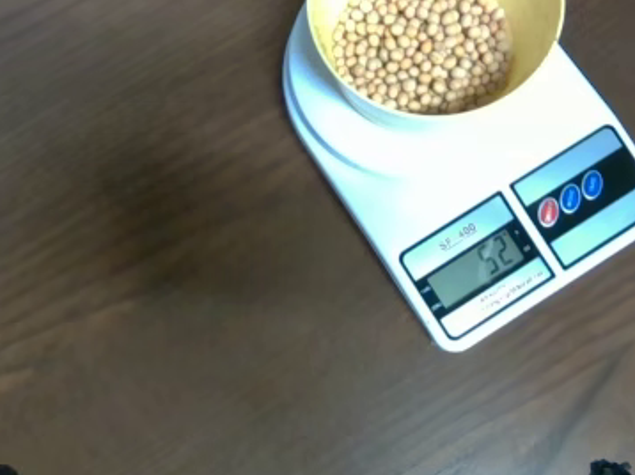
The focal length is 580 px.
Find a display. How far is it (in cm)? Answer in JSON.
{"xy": [493, 256], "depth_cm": 31.1}
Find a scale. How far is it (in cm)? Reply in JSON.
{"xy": [493, 206], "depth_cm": 31.1}
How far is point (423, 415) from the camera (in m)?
0.314
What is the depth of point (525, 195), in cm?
31.2
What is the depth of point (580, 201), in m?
0.313
